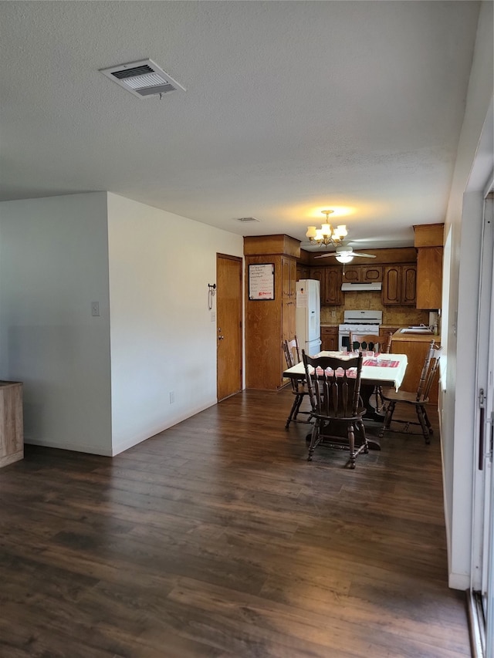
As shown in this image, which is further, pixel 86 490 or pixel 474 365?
pixel 86 490

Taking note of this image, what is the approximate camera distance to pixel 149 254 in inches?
174

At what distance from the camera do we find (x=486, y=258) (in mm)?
1931

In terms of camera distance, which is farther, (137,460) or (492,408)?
(137,460)

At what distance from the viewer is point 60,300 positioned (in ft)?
13.5

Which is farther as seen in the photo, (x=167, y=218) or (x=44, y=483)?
(x=167, y=218)

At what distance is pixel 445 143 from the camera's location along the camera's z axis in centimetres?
262

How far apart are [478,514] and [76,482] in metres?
2.84

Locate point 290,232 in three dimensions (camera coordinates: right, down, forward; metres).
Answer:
(0.65, -1.43, 6.38)

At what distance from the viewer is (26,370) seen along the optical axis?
429 cm

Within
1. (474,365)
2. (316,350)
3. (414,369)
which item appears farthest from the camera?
(316,350)

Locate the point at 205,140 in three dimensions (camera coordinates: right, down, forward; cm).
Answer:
(-25, -113, 259)

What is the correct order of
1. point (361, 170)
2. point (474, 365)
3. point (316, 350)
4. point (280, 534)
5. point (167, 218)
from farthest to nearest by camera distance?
point (316, 350), point (167, 218), point (361, 170), point (280, 534), point (474, 365)

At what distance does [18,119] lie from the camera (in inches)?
89.7

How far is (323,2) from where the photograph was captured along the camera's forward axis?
1.37 m

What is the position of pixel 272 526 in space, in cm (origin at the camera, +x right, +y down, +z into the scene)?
(16, 125, 272)

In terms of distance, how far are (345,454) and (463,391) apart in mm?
2079

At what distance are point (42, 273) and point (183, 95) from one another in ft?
9.15

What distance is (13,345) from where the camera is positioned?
4.34 m

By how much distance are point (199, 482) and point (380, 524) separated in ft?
4.51

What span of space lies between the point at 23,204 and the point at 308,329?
4.74 meters

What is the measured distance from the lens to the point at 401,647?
5.85 feet

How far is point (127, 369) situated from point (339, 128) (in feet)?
9.32
